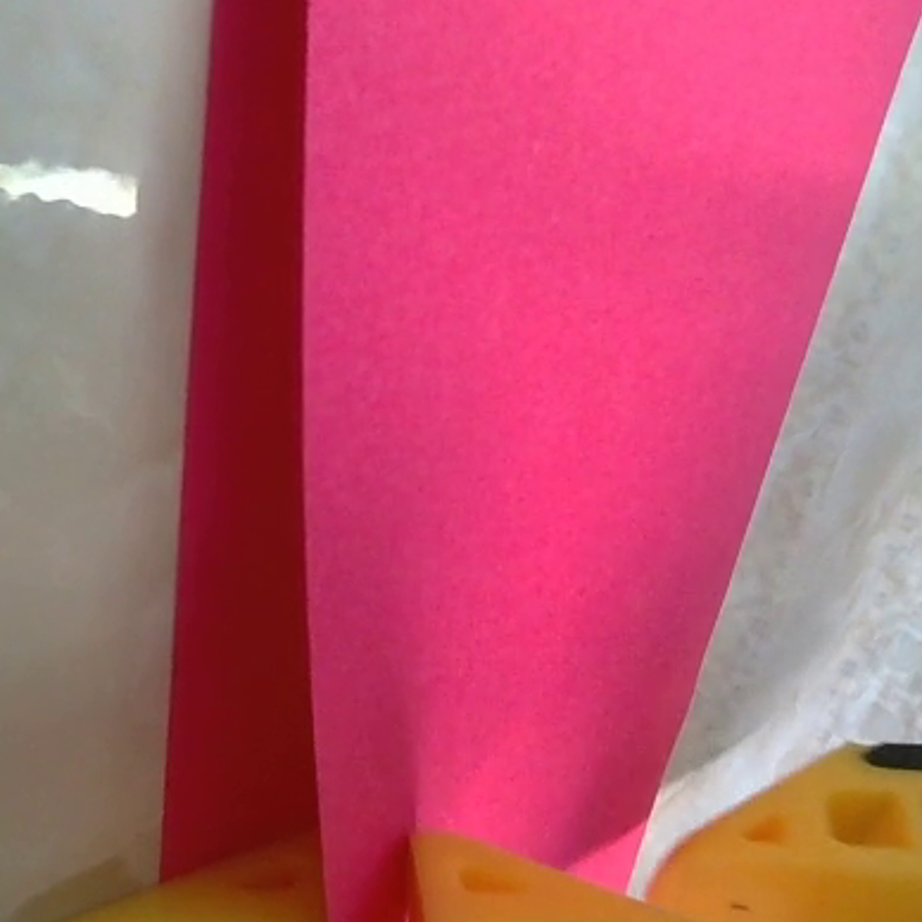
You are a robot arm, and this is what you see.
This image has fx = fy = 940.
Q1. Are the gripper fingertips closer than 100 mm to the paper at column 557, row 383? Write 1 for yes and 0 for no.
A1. 1

